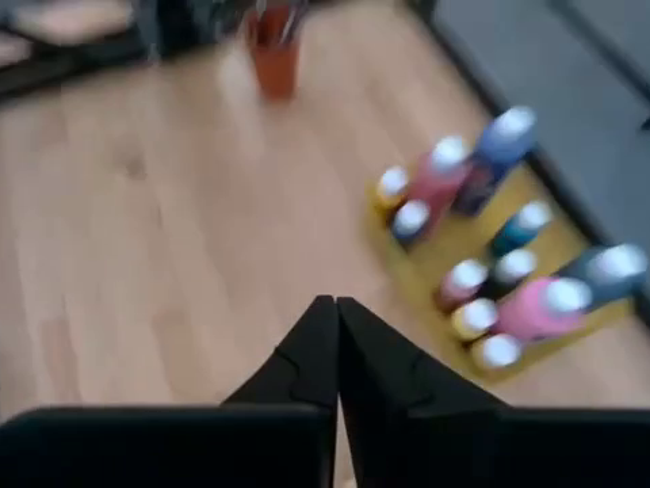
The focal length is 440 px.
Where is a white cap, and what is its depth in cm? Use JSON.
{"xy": [568, 292], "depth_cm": 35.0}
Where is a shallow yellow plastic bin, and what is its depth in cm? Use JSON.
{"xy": [457, 241], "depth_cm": 54.9}
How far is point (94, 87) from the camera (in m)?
0.672
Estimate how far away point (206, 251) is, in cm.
55.5
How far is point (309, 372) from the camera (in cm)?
6.7
